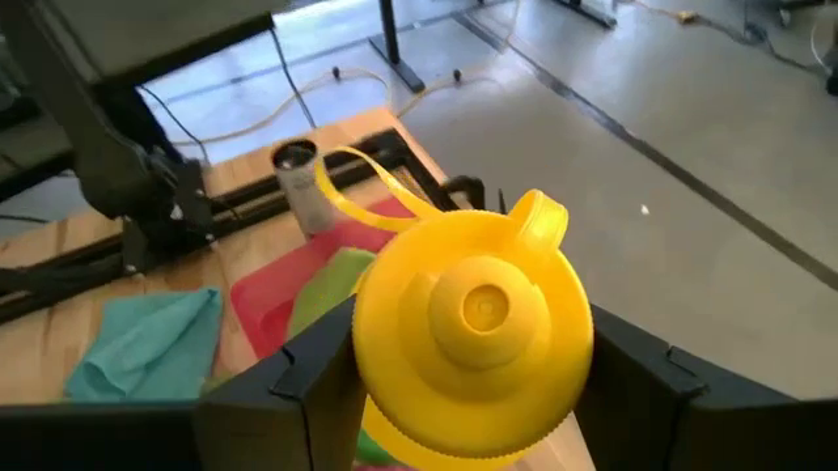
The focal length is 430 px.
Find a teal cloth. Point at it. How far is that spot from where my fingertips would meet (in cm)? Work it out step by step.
Where the fingertips would meet: at (468, 309), depth ≈ 10.9 cm
Teal cloth: at (147, 361), depth ≈ 47.6 cm
Forward = object depth − fingertip depth = 47.6 − 10.9 = 36.7 cm
Right of the fingertips ≈ -32.7 cm
Down from the fingertips ≈ 12.3 cm
Distance = √(forward² + right² + down²) = √(36.7² + (-32.7)² + 12.3²) = 50.7 cm
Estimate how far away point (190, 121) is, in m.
2.394
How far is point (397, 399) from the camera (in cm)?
7.5
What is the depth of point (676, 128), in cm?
199.9
